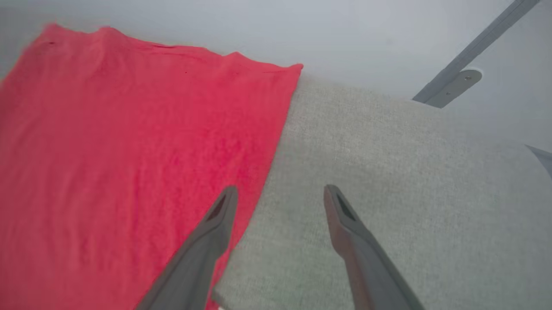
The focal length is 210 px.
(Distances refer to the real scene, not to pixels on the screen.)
**Question:** The point at (322, 139) from the point at (120, 134), distance?
**Answer:** 227 millimeters.

**Question:** The point at (215, 298) and the point at (205, 166): which is further from the camera?
**Answer:** The point at (205, 166).

**Question:** What's the camera depth reading for the point at (100, 158)?
**Answer:** 225 millimeters.

**Question:** Estimate the distance from the camera to the point at (408, 120).
**Answer:** 257 millimeters.

**Question:** What's the camera's distance to the point at (298, 94)?
**Answer:** 264 millimeters.

**Question:** Estimate, in the real 3D scene, the distance from the point at (408, 120) to the point at (215, 298).
**Answer:** 285 millimeters.

**Question:** Tell me how far into the scene the point at (120, 134) sits, measured from the camera.
**Answer:** 235 millimeters.

**Question:** Depth of the point at (322, 139) from the viewer?
**Answer:** 243 millimeters.

